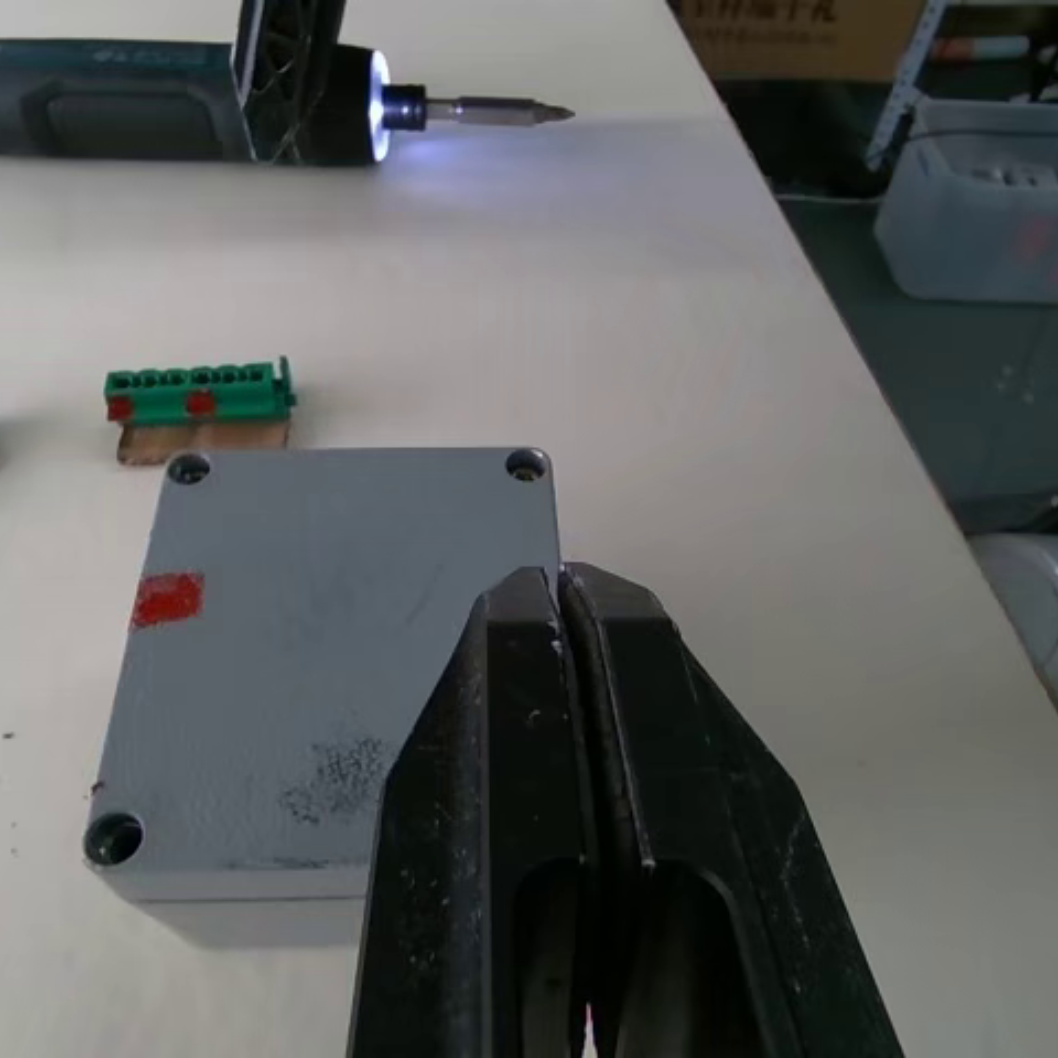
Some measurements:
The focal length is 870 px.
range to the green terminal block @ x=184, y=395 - 23.0 cm
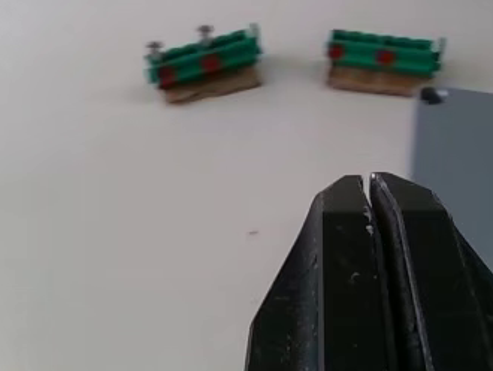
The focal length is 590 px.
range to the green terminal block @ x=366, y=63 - 25.8 cm
